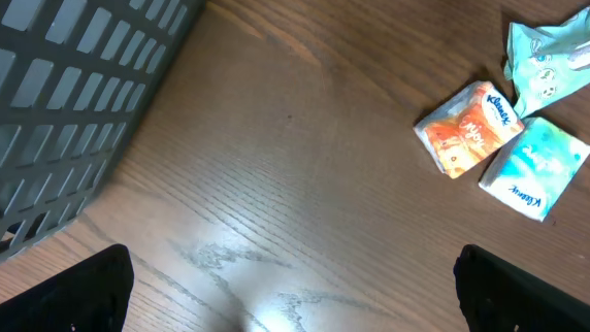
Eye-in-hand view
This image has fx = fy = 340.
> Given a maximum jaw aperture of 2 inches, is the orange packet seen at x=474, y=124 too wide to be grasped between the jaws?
Yes
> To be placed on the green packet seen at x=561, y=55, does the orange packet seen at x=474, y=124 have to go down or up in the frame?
Up
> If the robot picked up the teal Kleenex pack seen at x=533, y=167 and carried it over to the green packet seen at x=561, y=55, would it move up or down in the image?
Up
